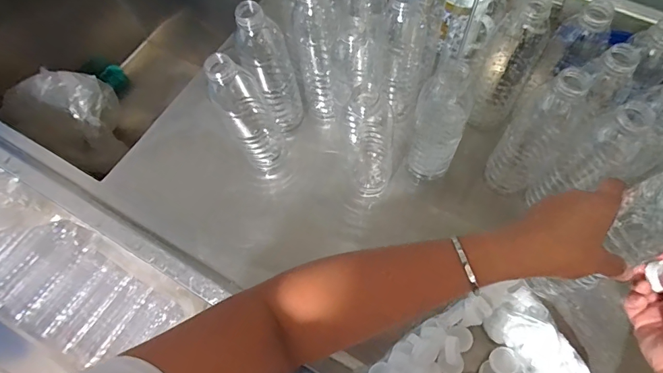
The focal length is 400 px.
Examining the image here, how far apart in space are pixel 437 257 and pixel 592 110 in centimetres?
25.3

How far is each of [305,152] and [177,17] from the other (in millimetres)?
882

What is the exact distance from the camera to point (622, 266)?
0.329m

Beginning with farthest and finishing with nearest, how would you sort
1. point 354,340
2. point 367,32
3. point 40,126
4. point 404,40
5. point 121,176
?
point 40,126, point 121,176, point 404,40, point 367,32, point 354,340

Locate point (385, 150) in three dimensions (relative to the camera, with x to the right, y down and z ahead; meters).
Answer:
(0.078, -0.050, 0.575)

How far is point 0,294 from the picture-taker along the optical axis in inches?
32.51

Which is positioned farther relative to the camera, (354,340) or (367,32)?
(367,32)

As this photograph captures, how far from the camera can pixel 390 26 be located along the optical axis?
48.1 cm

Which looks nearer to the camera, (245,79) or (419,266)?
(419,266)

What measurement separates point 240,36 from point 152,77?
3.079 feet

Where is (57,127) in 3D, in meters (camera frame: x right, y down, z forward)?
(-0.594, -0.127, 0.899)

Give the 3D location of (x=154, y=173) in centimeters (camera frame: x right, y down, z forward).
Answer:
(-26.5, -1.9, 61.2)

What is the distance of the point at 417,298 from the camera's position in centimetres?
32.7

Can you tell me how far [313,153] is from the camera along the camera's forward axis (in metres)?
0.612

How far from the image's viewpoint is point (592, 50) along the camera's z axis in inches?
17.18

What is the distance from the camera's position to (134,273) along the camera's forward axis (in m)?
0.932

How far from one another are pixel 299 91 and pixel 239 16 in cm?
16.5

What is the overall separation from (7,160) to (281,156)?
42.0 centimetres

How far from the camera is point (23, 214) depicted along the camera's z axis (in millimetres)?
750

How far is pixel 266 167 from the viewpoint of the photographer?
60.8 cm

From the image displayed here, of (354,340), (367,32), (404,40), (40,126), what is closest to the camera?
(354,340)

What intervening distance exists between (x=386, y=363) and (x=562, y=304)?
0.771 feet

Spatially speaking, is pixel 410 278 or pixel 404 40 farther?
pixel 404 40
